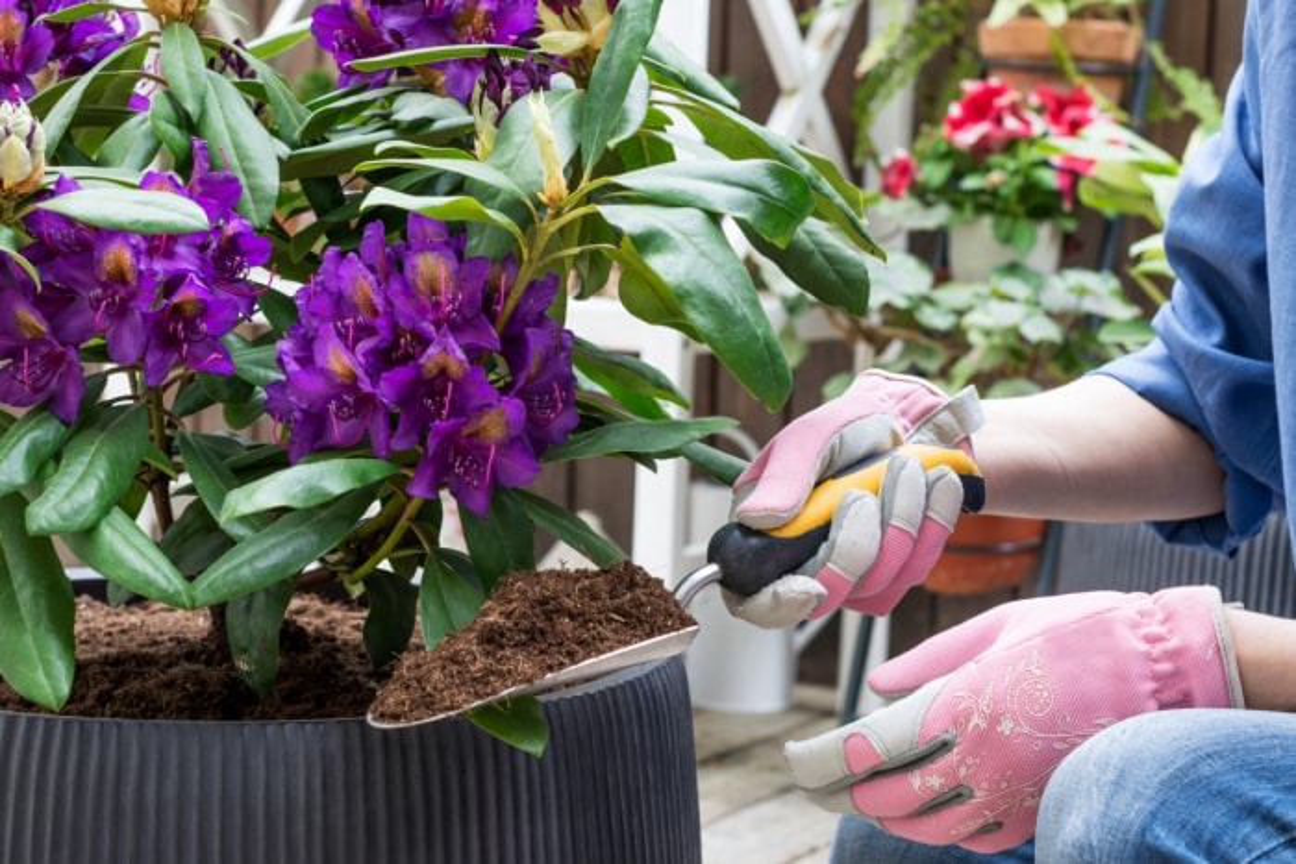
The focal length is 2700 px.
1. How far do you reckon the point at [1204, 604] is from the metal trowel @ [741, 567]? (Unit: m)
0.22
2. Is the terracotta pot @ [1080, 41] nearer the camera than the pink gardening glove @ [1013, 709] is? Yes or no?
no
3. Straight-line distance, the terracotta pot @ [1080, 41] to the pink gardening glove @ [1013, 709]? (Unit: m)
1.35
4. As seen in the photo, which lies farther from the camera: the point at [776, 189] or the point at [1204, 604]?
point at [1204, 604]
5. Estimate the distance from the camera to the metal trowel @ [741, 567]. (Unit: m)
1.22
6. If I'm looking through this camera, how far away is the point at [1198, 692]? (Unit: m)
1.26
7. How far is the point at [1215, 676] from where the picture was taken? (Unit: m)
1.26
